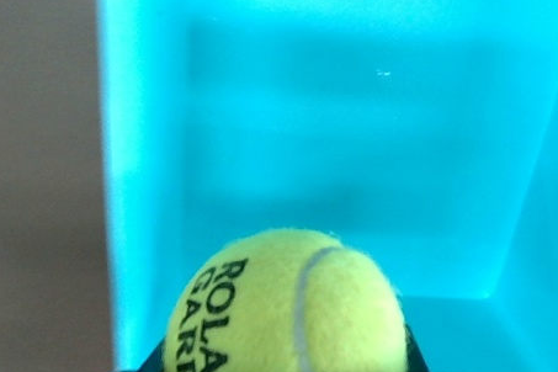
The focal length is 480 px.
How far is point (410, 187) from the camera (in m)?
0.30
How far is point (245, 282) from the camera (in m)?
0.12
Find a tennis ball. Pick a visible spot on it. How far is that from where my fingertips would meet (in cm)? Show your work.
Where the fingertips would meet: at (295, 345), depth ≈ 16.4 cm
Tennis ball: at (283, 360), depth ≈ 10.5 cm
Forward = object depth - fingertip depth = 10.5 - 16.4 = -5.9 cm
Right of the fingertips ≈ 0.1 cm
Down from the fingertips ≈ -1.8 cm
Distance = sqrt(forward^2 + right^2 + down^2) = sqrt((-5.9)^2 + 0.1^2 + (-1.8)^2) = 6.2 cm
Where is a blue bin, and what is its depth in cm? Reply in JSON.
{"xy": [453, 74], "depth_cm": 27.8}
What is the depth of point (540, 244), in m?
0.30
